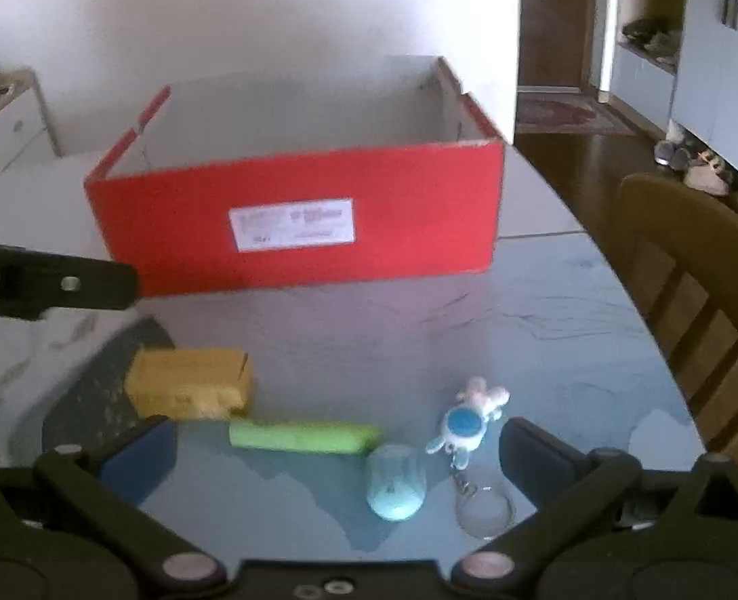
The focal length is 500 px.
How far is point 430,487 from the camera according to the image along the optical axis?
0.245 meters

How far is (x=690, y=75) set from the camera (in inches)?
72.91

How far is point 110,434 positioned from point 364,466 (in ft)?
0.515

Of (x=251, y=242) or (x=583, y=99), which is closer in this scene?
(x=251, y=242)

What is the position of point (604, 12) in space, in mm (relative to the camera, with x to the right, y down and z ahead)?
(1387, -1652, 2345)

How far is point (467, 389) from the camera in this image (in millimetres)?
277

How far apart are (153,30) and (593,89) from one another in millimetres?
2608

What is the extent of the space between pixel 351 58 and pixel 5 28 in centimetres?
95.0

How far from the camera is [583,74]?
271.7cm

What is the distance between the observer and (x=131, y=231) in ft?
1.053

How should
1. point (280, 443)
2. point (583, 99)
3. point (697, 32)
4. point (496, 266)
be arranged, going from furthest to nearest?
point (583, 99) > point (697, 32) > point (496, 266) > point (280, 443)

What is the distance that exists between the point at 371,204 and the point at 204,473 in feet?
0.630

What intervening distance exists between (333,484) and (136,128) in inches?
12.60

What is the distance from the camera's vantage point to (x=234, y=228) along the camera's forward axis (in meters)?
0.327

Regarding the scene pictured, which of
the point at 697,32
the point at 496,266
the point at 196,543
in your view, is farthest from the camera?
the point at 697,32

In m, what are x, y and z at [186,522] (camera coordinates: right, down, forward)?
(-0.093, 0.116, 0.231)

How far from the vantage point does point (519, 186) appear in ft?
1.533

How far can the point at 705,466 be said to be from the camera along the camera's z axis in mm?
75

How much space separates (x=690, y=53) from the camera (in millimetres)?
1801

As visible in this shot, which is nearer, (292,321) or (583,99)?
(292,321)

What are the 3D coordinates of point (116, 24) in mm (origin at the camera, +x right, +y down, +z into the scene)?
(-618, -693, 1008)

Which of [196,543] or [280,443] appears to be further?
[280,443]

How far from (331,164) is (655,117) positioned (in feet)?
8.641
